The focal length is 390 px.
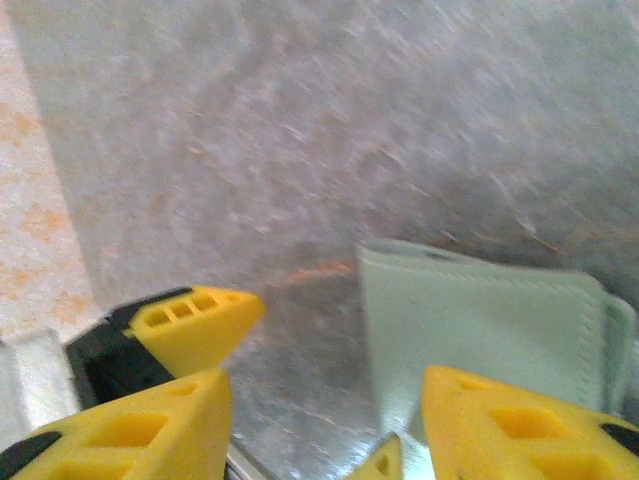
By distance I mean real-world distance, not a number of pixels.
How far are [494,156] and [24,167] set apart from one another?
66.4 cm

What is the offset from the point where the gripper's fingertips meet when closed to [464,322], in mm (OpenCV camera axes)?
(40, -10, 19)

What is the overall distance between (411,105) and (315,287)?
9.8 centimetres

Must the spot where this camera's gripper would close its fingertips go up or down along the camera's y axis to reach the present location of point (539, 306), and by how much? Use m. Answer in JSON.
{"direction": "up", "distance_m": 0.017}

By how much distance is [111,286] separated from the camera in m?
0.513

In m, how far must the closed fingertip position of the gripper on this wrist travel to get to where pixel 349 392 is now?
0.108

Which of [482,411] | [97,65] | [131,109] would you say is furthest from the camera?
[97,65]

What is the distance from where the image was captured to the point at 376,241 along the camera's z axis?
0.495 ft

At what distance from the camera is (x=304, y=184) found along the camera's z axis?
172 millimetres

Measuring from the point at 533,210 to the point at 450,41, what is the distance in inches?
2.07

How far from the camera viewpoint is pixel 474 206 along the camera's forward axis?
0.118 metres

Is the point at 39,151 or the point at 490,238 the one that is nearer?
the point at 490,238

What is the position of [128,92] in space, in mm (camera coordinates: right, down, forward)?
(-144, -106, 286)

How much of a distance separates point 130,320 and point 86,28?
0.266 metres

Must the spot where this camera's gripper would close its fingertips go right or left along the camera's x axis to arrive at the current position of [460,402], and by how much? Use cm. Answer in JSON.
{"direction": "right", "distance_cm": 2.5}

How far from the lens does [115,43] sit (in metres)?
0.279

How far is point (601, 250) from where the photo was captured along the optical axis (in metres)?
0.097

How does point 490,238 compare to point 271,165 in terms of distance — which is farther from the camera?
point 271,165

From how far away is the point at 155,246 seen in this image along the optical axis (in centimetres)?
33.8

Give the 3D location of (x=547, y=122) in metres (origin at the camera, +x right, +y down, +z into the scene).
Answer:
(0.057, -0.029, 0.098)

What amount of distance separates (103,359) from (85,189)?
0.381 m

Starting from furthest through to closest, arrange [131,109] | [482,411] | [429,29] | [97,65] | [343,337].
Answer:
[97,65]
[131,109]
[343,337]
[429,29]
[482,411]

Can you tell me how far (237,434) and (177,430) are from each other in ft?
0.975

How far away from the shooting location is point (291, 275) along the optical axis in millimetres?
200

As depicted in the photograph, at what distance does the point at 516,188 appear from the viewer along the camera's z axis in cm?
10.8

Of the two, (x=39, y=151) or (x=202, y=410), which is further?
(x=39, y=151)

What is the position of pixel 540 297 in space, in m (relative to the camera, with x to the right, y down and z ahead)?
(0.055, 0.015, 0.098)
